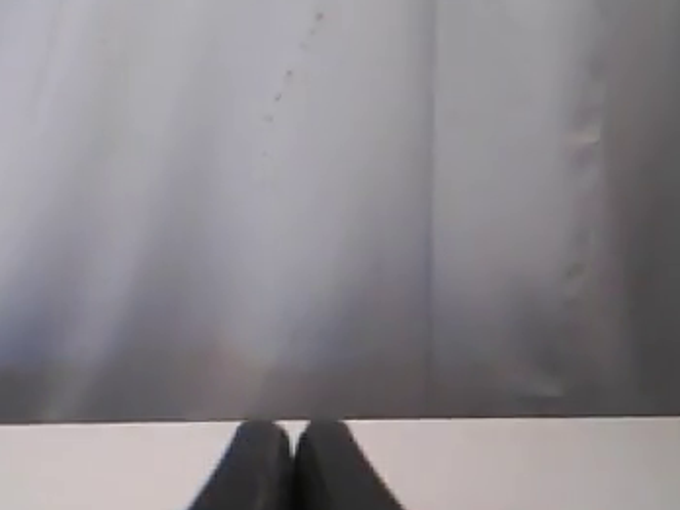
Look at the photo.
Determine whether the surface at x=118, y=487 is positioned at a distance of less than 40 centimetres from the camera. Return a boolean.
false
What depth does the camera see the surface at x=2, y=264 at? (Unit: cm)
91.4
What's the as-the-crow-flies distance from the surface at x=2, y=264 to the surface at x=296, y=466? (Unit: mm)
873
